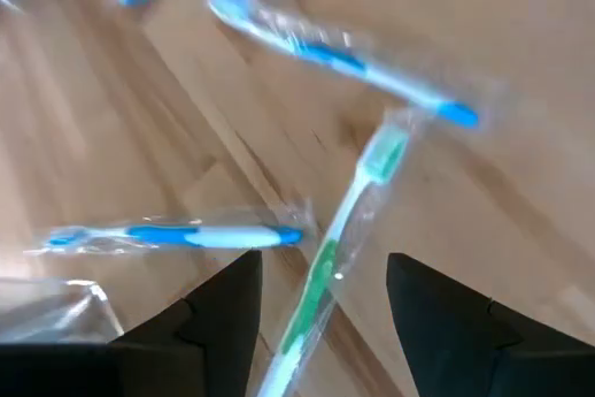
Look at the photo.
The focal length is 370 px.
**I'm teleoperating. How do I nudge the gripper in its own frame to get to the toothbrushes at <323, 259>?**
6mm right, 35mm down and 78mm forward.

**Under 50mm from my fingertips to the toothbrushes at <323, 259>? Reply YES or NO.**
NO.

